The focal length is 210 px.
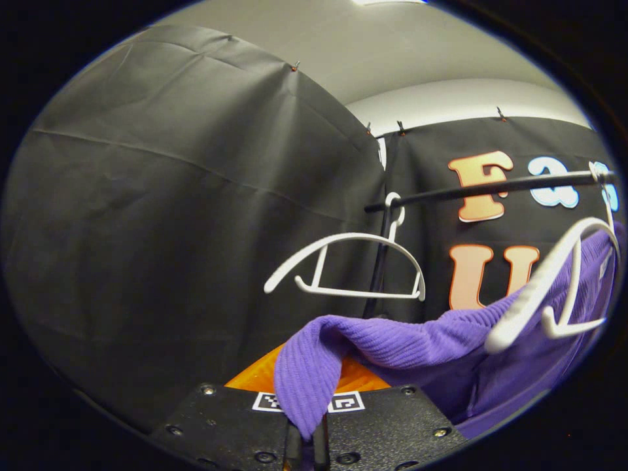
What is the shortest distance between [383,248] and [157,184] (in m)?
0.414

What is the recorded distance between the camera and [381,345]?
91 mm

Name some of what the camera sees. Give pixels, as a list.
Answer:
- purple ribbed garment (415, 344)
- white hanger (546, 280)
- dark rail (481, 188)

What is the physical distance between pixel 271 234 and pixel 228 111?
1.192 ft

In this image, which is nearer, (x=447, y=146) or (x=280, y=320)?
(x=280, y=320)

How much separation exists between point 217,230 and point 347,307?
494mm

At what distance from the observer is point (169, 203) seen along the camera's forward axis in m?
0.302

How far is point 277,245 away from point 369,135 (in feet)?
2.737

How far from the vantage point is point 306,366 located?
0.077m

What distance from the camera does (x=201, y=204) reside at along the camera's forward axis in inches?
13.77

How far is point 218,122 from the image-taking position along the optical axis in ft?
1.222

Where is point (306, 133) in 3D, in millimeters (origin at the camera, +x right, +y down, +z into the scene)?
(-22, -369, 592)

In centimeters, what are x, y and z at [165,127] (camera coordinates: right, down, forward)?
(-28.7, -24.2, 27.8)

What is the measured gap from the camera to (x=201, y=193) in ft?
1.152

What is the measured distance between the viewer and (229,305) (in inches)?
14.85

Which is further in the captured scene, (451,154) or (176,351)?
(451,154)

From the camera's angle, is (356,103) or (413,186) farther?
(356,103)

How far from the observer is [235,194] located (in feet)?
1.341
